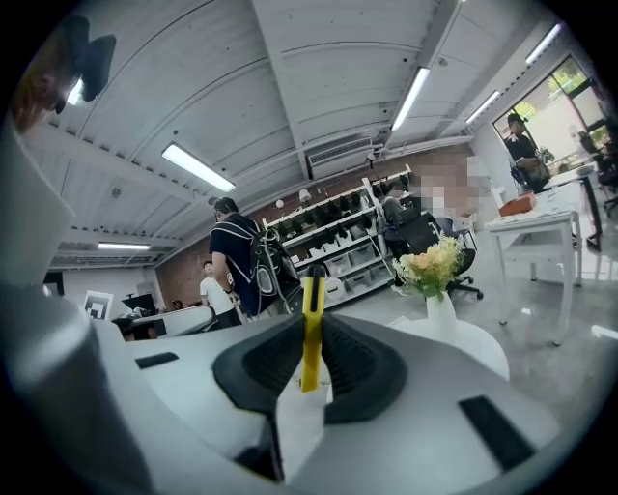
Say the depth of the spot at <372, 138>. Approximately 251 cm.
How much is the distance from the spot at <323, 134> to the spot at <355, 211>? Approximately 145 cm.
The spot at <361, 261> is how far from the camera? Approximately 236 cm.
